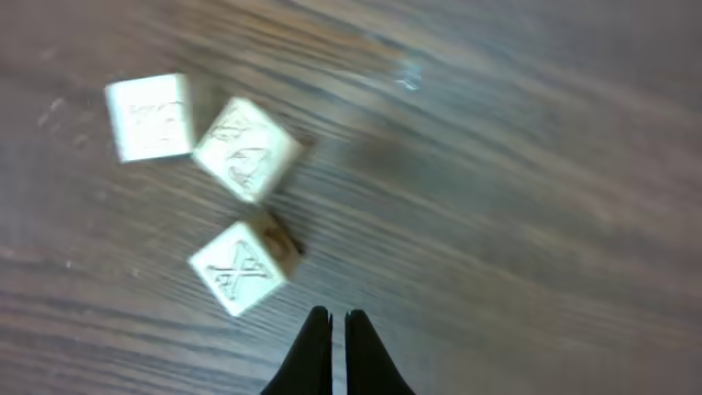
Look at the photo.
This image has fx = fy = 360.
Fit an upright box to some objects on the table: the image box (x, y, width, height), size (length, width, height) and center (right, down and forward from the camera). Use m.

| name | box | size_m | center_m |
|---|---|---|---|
| white wooden cube | [190, 213, 111, 103] | [0.032, 0.030, 0.030] | [-0.043, 0.026, 0.156] |

